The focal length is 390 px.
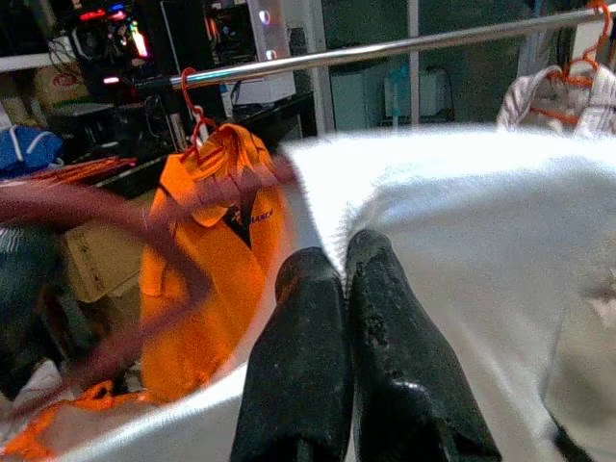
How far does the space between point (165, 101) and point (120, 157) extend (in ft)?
1.789

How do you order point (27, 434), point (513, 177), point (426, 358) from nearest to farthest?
point (426, 358)
point (513, 177)
point (27, 434)

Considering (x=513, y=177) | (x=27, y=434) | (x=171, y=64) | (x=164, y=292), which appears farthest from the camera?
(x=171, y=64)

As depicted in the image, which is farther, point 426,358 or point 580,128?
point 580,128

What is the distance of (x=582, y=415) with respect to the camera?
0.849 metres

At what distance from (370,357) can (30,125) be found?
1.646 meters

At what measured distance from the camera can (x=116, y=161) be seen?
3.320 feet

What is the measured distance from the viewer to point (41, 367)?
1082 millimetres

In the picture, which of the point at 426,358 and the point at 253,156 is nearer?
the point at 426,358

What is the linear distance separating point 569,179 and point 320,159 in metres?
0.075

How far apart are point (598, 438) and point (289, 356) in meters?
1.072

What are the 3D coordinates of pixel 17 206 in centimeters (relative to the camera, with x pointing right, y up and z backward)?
(-6.9, 0.5, -9.3)

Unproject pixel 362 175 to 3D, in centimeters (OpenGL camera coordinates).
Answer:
(1.4, 1.3, -9.8)

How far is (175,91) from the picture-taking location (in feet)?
1.928

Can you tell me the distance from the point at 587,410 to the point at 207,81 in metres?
1.020

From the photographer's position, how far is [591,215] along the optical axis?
115 mm

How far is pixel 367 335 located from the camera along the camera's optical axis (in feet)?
0.211

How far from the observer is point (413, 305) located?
0.069m

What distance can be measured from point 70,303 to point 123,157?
1.295 ft

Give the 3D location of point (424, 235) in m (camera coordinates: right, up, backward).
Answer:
(0.035, -0.002, -0.115)

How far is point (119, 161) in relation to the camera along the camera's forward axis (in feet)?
3.316

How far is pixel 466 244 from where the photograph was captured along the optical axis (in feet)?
0.392

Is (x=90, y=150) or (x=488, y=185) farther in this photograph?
(x=90, y=150)
